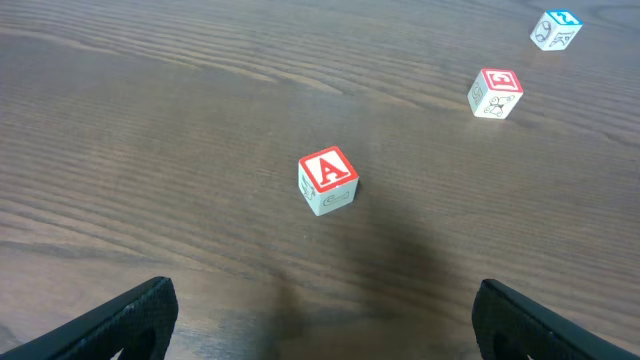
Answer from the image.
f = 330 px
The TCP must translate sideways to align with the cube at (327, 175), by 4 mm right.
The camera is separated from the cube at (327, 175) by 206 mm.
